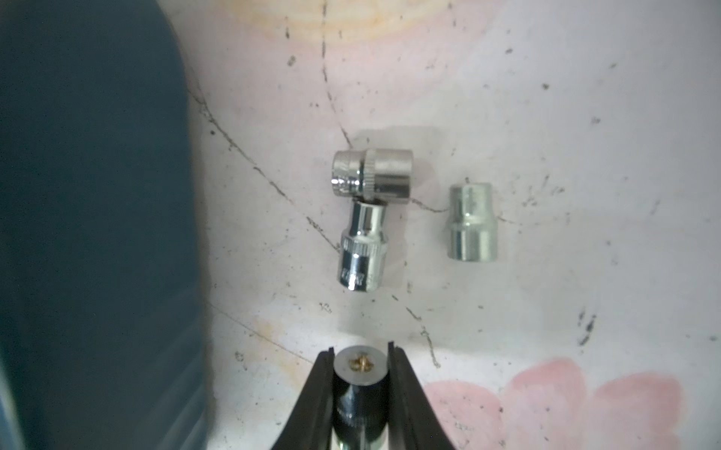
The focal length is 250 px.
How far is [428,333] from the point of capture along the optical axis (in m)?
0.106

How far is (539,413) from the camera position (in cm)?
10.8

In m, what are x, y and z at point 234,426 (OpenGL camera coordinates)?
(-0.063, -0.100, -0.131)

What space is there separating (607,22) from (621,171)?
1.70 inches

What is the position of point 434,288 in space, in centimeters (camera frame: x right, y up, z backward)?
(3.1, -2.5, -10.1)

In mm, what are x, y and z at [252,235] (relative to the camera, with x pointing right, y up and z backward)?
(-44, -6, -106)

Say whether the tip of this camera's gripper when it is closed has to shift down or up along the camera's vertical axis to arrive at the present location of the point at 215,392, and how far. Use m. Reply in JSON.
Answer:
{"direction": "down", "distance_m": 0.031}

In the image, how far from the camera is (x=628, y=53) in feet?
0.251

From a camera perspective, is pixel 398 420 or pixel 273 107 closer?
pixel 398 420

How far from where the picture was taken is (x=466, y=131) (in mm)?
87

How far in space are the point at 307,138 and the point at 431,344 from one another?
0.093m

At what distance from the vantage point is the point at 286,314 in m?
0.112

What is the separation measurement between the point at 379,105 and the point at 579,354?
0.391 feet

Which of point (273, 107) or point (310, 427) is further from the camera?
point (273, 107)

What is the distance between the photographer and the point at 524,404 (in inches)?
4.23

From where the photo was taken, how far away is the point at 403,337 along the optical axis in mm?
108

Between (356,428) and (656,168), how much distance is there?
0.404 ft

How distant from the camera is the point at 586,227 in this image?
0.292 feet

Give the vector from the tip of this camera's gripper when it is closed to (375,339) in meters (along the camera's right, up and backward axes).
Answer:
(0.007, 0.002, -0.014)

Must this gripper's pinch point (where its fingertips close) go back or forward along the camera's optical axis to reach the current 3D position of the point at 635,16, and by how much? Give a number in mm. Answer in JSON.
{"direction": "back", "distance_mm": 21}

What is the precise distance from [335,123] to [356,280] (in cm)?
5.3

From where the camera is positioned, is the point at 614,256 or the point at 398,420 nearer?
the point at 398,420

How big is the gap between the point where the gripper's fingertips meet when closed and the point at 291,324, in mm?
36

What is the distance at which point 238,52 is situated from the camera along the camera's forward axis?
9.1 cm

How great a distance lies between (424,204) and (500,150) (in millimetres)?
30
